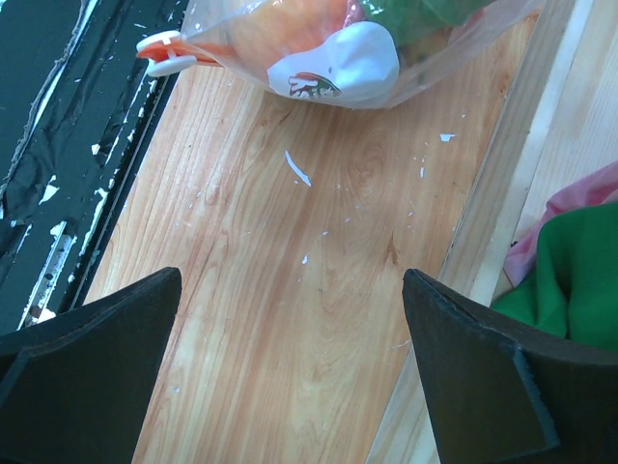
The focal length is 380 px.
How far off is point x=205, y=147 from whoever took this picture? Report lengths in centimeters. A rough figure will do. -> I'd say 29 centimeters.
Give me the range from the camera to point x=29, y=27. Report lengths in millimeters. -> It's roughly 272 millimeters from the lens.
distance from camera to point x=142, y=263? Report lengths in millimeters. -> Somewhere near 264 millimeters.
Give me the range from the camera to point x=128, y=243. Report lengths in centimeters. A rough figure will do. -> Estimated at 26 centimeters.
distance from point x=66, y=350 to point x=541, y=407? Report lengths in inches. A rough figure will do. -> roughly 4 inches
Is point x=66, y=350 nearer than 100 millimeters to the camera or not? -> Yes.
